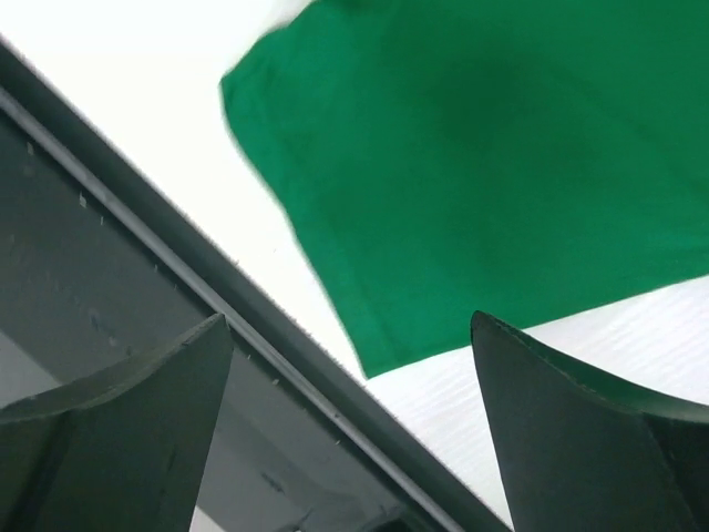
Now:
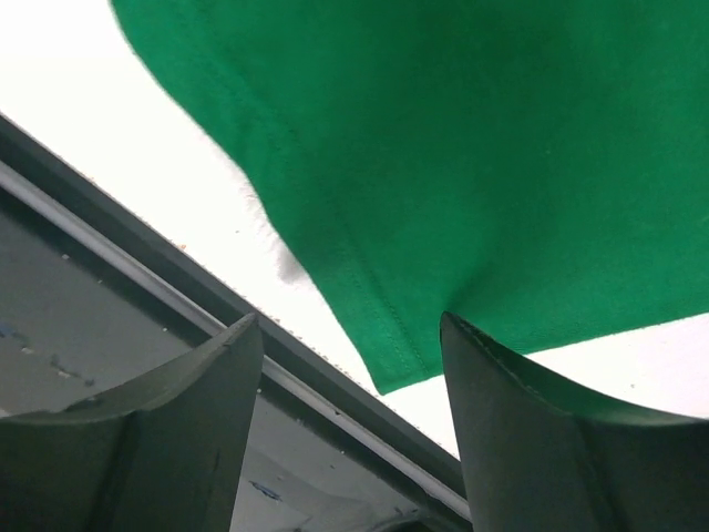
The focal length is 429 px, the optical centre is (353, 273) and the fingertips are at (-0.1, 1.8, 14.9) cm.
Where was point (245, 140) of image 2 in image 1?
[288, 185]
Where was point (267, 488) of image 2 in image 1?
[274, 480]
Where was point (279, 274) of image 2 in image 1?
[302, 278]
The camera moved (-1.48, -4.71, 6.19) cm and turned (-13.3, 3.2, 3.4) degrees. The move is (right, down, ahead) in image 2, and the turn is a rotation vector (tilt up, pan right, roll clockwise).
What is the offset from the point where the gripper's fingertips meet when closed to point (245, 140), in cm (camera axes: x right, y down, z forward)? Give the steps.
Match in image 1: (288, 185)
Lens distortion: small
Corrected for the turn = (288, 185) rotated by (13.3, -3.2, -3.4) degrees = (248, 78)
Disparity in y = 78 − 140 = -62 px
Pixels from centre = 78 − 273 = -195 px
Depth = (focal length × move down − pixels from centre × move ahead) ÷ disparity = (429 × (-4.71) − (-195) × 6.19) ÷ (-62) = (-2020.59 − (-1207.05)) ÷ (-62) = -813.54 ÷ (-62) = 13.1 cm
Right of the camera = (x − centre x) × depth ÷ focal length = (245 − 353) × 13.1 ÷ 429 = -3.3 cm
Down from the camera = (y − centre y) × depth ÷ focal length = (140 − 273) × 13.1 ÷ 429 = -4.1 cm
From the fingertips = (right, down, depth) − fingertips = (-3.3, -4.1, 13.1) − (-0.1, 1.8, 14.9) = (-3.2, -5.9, -1.8) cm
Between the fingers? no
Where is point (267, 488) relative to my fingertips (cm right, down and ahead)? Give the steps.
Match in image 1: (274, 480)
Lens distortion: small
Corrected for the turn = (274, 480) rotated by (13.3, -3.2, -3.4) degrees = (265, 374)
Disparity in y = 374 − 488 = -114 px
Pixels from centre = 374 − 273 = 101 px
Depth = (focal length × move down − pixels from centre × move ahead) ÷ disparity = (429 × (-4.71) − 101 × 6.19) ÷ (-114) = (-2020.59 − 625.19) ÷ (-114) = -2645.78 ÷ (-114) = 23.2 cm
Right of the camera = (x − centre x) × depth ÷ focal length = (267 − 353) × 23.2 ÷ 429 = -4.7 cm
Down from the camera = (y − centre y) × depth ÷ focal length = (488 − 273) × 23.2 ÷ 429 = 11.6 cm
From the fingertips = (right, down, depth) − fingertips = (-4.7, 11.6, 23.2) − (-0.1, 1.8, 14.9) = (-4.6, 9.8, 8.3) cm
Between the fingers? no
